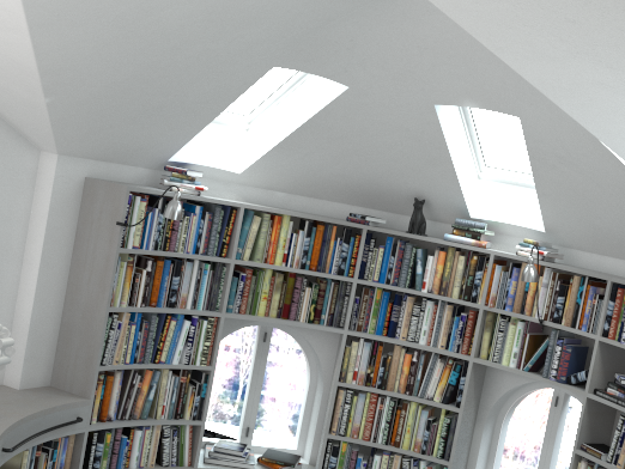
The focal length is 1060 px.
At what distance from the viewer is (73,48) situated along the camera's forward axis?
5301 mm

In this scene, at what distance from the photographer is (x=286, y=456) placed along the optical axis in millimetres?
7820

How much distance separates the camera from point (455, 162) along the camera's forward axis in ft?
23.6

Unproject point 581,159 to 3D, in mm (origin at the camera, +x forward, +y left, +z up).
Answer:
(6360, -1631, 456)

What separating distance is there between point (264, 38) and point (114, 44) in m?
0.88

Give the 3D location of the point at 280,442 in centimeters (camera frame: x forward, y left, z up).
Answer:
(2592, 77, -508)

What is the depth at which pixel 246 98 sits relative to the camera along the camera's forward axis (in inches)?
847

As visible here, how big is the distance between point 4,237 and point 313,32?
2236mm

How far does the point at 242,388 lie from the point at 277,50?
766 inches

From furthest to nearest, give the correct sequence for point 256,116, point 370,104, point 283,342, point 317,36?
1. point 283,342
2. point 256,116
3. point 370,104
4. point 317,36

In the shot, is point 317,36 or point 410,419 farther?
point 410,419

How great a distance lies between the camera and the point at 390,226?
7.93 metres

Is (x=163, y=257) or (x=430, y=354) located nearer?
(x=163, y=257)

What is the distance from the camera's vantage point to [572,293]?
22.9ft

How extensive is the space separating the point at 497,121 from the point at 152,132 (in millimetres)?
14761

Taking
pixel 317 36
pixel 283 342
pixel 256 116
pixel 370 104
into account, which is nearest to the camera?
pixel 317 36

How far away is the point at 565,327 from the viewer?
275 inches

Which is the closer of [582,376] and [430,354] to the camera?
[582,376]

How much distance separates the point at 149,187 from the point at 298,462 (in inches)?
91.6

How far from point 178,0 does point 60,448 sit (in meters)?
3.04

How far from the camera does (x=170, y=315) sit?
7.17 meters

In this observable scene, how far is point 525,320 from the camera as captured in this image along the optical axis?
741cm

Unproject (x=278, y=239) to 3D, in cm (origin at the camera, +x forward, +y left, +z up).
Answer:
(757, 24, -4)
